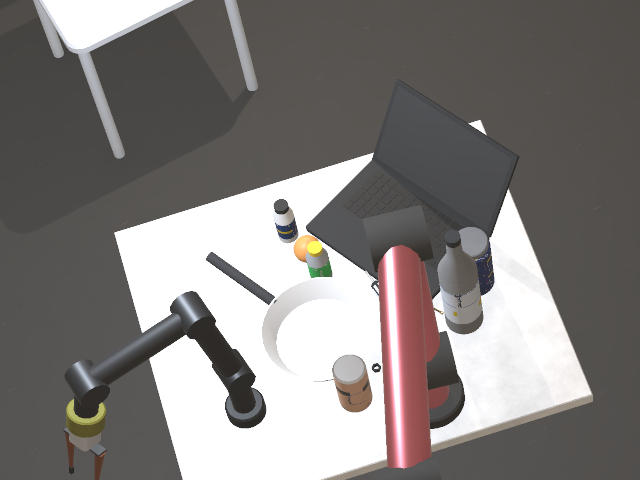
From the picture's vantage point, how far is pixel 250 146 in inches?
219.41

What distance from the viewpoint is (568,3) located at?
5.687 meters

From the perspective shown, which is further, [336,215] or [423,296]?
[336,215]

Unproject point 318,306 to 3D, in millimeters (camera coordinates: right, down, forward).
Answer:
(-3, 134, 4508)

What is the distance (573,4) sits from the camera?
568.3 centimetres

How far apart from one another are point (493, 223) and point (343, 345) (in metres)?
0.396

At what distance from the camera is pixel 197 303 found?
13.234 ft

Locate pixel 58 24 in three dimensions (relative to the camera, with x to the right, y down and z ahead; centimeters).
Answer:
(-61.8, -50.9, 526.7)

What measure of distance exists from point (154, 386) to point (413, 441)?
147.5 cm

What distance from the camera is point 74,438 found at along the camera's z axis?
13.614 feet

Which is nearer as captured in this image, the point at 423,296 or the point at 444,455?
the point at 423,296

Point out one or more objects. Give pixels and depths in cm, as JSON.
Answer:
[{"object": "pan", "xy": [312, 323], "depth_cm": 448.8}]

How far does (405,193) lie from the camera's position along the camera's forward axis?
461.8 cm

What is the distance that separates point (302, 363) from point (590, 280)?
105.0 centimetres

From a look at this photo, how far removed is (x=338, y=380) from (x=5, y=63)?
1911 millimetres

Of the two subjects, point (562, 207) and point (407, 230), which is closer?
point (407, 230)

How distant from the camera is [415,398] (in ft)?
12.799

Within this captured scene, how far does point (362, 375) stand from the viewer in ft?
14.022
